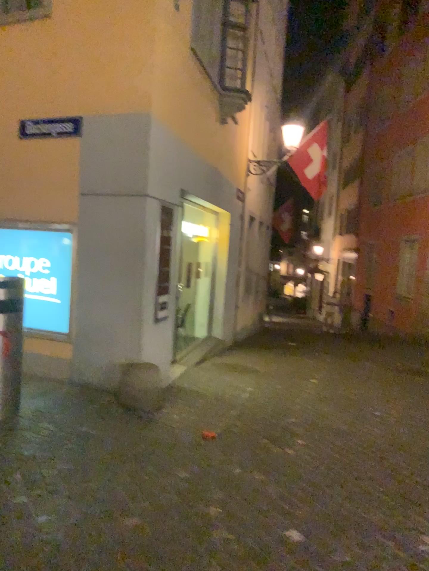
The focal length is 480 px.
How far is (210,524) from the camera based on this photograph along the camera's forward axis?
2.78 meters

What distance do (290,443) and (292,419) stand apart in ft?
2.14

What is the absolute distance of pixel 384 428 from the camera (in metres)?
4.68

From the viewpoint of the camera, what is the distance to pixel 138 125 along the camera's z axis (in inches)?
189

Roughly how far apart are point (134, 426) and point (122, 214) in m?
2.09

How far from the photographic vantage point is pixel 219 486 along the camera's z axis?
10.6 ft

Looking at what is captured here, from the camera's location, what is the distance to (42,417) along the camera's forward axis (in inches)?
164

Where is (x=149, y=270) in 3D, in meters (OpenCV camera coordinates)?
(-0.65, -0.09, 4.82)

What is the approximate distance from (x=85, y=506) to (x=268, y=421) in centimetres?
222

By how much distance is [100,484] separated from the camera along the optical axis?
10.3 feet

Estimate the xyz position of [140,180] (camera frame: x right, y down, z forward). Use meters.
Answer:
(-0.73, -0.99, 4.80)

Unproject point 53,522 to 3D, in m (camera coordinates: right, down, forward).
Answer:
(-0.90, 1.37, 2.68)

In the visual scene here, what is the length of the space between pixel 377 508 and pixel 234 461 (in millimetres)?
1073

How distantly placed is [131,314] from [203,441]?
1.52 m

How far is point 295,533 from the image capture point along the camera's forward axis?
8.99 feet

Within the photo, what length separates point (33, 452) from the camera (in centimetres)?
351

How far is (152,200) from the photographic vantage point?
4.84 m
